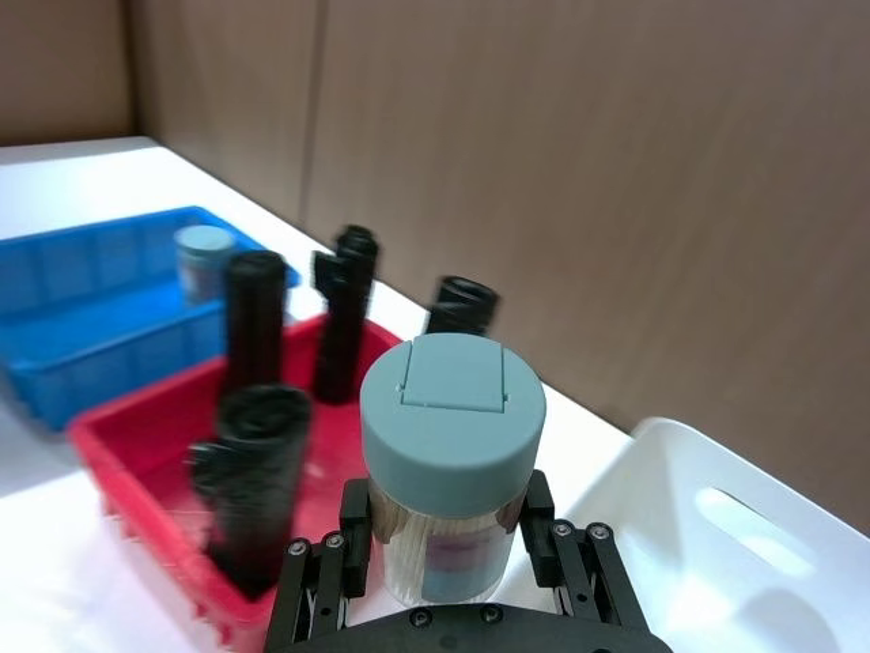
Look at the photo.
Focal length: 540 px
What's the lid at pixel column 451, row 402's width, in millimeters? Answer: 42 millimeters
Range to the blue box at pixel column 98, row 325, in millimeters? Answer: 497 millimeters
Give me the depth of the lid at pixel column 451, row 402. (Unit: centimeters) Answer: 13.0 centimeters
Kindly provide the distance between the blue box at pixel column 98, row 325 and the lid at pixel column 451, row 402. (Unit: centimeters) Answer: 48.5 centimeters
